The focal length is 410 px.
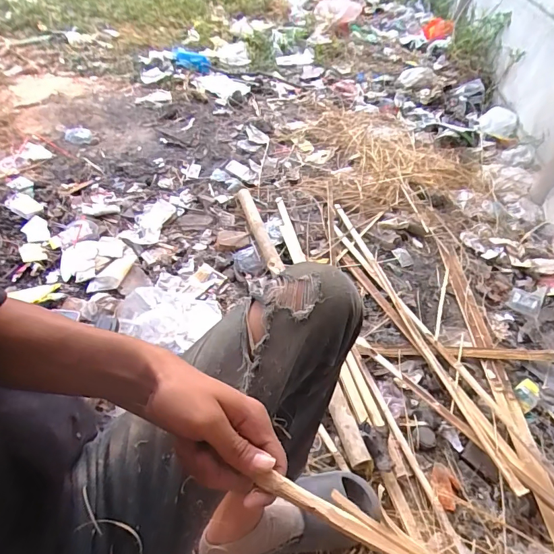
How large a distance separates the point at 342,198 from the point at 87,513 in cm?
115.4

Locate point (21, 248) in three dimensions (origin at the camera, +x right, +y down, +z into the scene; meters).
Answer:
(-0.712, -0.080, 1.151)

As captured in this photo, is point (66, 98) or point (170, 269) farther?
point (66, 98)

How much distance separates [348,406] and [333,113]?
4.517ft

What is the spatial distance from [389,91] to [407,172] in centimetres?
80.5

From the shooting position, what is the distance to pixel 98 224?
1.240 meters

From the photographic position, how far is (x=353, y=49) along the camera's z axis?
2.162m

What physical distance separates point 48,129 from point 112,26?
0.879 metres

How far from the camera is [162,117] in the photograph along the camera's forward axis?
1.640 meters

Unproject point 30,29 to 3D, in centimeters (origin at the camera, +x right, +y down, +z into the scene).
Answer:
(-123.1, -123.5, 206.7)

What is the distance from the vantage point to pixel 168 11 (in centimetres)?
215.3

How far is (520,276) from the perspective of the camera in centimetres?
125.0

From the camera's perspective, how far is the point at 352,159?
5.192ft

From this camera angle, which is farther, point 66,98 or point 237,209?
point 66,98

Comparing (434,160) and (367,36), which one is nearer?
(434,160)

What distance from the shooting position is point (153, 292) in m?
1.011

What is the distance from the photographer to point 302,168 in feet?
5.011

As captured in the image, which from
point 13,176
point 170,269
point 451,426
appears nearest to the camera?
point 451,426

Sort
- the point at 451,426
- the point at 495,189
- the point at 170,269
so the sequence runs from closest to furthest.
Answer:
the point at 451,426 < the point at 170,269 < the point at 495,189

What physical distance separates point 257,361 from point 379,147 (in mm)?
1350

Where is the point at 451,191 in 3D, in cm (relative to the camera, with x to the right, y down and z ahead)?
(63.0, -30.9, 148.9)

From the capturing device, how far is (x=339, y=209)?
132.8 centimetres

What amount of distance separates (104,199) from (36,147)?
367 millimetres
